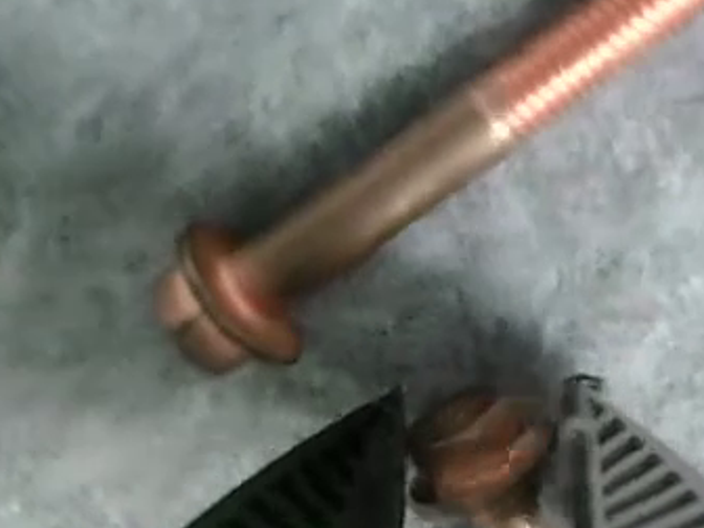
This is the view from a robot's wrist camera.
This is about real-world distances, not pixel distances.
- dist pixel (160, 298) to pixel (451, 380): 4.0 cm
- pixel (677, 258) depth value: 11.6 cm
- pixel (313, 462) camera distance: 11.1 cm
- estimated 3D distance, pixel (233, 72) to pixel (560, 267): 4.7 cm
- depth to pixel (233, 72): 11.4 cm
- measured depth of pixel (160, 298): 11.5 cm
